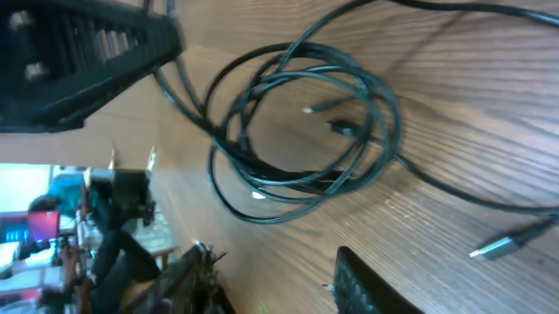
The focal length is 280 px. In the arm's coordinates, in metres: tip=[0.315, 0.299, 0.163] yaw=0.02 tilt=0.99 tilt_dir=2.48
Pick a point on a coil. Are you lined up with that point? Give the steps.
Coil: pixel (300, 131)
Going straight down, the gripper lands at: (458, 224)
Error right in the image ≈ -0.164 m
Error up in the image ≈ 0.096 m
Image right, in the arm's axes = (cos(yaw), sin(yaw)) = (cos(0.02), sin(0.02)) = (1.000, 0.020)
Image up, in the arm's axes = (-sin(yaw), cos(yaw)) = (-0.020, 1.000)
Move = error right * image right + error up * image up = -0.164 * (1.000, 0.020) + 0.096 * (-0.020, 1.000) = (-0.166, 0.093) m
Goal = tip + move = (0.315, 0.299) + (-0.166, 0.093) = (0.149, 0.392) m
Distance to move = sqrt((-0.166)^2 + 0.093^2) = 0.190 m
Lined up (within 0.02 m)? 0.190 >= 0.02, so no
